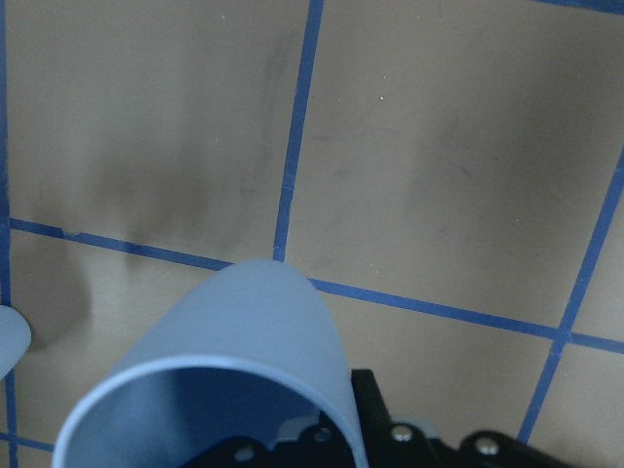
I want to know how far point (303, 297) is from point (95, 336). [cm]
30.9 centimetres
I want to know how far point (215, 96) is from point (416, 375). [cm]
28.1 centimetres
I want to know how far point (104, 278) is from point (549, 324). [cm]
37.4 centimetres
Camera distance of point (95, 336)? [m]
0.417 metres
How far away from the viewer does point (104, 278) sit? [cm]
39.8 centimetres
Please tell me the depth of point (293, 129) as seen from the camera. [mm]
342 millimetres
